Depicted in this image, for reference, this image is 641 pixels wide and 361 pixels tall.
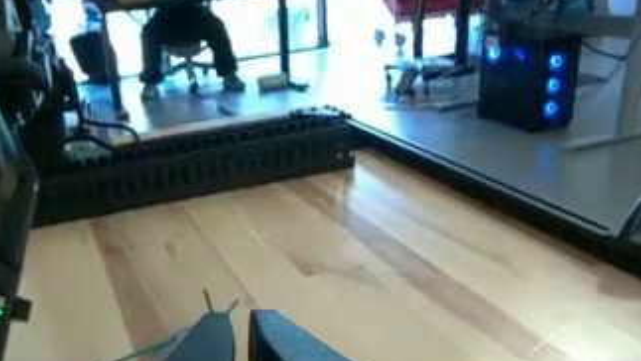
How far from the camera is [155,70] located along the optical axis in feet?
12.249

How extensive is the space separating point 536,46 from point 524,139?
0.441 metres

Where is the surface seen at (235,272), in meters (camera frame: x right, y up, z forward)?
(-0.071, -0.077, 0.530)

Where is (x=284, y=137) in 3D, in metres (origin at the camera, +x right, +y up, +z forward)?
(-0.040, 0.045, 0.701)

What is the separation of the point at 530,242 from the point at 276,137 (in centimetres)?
27.3

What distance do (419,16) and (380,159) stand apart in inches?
126.93

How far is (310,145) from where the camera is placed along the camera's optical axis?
0.716 m

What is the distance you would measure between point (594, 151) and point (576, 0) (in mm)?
745

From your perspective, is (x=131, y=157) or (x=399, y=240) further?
(x=131, y=157)

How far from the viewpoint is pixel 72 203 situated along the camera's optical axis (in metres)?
0.630

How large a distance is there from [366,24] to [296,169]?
12.789 feet

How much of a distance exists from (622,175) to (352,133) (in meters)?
2.426

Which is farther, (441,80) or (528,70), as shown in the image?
(441,80)

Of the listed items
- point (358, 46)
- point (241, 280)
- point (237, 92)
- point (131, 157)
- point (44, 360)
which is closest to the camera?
point (44, 360)

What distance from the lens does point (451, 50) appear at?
4.140 metres

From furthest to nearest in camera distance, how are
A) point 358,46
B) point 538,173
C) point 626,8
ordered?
point 358,46
point 626,8
point 538,173

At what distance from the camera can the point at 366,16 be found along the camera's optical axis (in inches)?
175.33

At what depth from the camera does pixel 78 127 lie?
0.695m

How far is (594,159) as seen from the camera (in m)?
3.075

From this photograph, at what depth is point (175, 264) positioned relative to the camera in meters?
0.547

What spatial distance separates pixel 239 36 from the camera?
4127 millimetres

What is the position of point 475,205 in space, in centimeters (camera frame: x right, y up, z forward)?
(14.2, -2.5, 64.1)

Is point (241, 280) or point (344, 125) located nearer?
point (241, 280)
